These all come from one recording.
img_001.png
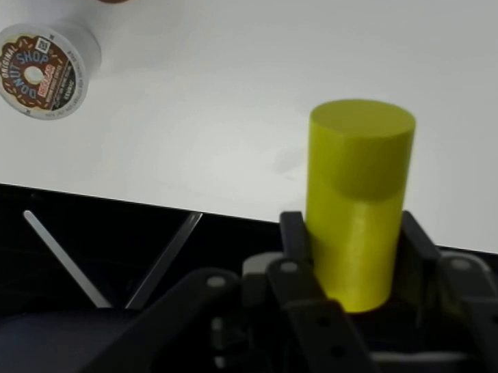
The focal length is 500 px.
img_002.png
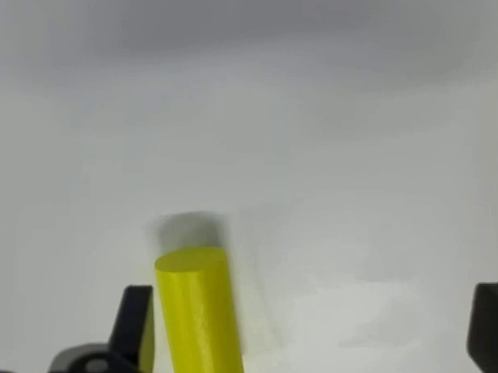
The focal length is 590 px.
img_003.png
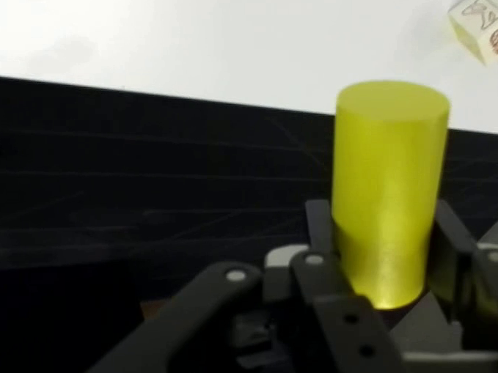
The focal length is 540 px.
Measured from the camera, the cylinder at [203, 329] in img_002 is 22 centimeters away.
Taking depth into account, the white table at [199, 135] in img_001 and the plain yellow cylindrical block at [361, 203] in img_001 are 20 centimeters apart.
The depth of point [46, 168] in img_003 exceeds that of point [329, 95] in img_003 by 106 centimeters.
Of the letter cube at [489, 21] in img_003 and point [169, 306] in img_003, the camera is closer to point [169, 306] in img_003.
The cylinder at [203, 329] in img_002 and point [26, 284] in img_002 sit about 8 centimeters from each other.
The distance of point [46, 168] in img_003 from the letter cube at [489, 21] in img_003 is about 127 centimeters.
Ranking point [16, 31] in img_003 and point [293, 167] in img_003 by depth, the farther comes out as point [293, 167] in img_003.
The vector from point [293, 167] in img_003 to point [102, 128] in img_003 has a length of 64 centimeters.
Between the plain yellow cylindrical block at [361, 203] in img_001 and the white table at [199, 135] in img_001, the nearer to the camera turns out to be the plain yellow cylindrical block.
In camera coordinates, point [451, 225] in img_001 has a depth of 35 centimeters.
